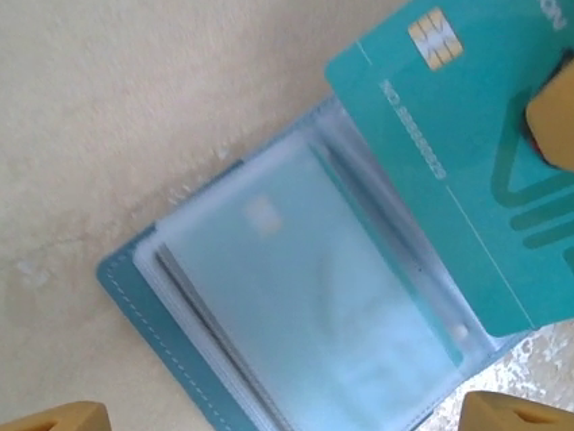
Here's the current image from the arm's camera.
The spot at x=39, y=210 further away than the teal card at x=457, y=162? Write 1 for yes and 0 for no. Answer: 1
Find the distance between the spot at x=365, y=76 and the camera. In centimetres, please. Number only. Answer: 12.9
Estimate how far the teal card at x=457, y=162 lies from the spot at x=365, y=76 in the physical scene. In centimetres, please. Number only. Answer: 3.0
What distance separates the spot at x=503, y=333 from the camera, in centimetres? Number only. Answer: 13.9
